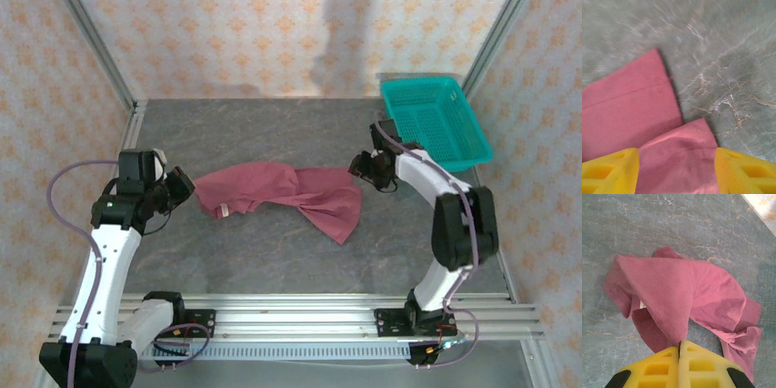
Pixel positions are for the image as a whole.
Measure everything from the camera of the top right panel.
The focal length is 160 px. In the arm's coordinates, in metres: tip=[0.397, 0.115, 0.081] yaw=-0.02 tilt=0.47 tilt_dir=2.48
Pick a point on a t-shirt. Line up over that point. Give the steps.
T-shirt: pixel (618, 113)
Where the gripper would land: (700, 123)
Error right in the picture ≈ -0.099 m
Error up in the picture ≈ -0.003 m
Picture right, in the arm's axes = (cos(yaw), sin(yaw)) = (cos(-0.02), sin(-0.02)) = (1.000, -0.020)
Picture up, in the arm's axes = (-sin(yaw), cos(yaw)) = (0.020, 1.000)
Move = error right × picture right + error up × picture up = -0.099 × (1.000, -0.020) + (-0.003) × (0.020, 1.000) = (-0.099, -0.001) m
Target = tip + move = (0.397, 0.115) + (-0.099, -0.001) = (0.298, 0.114) m
Distance to move = √((-0.099)² + (-0.001)²) = 0.099 m
Lined up before the move (within 0.02 m)? 0.099 ≥ 0.02, so no
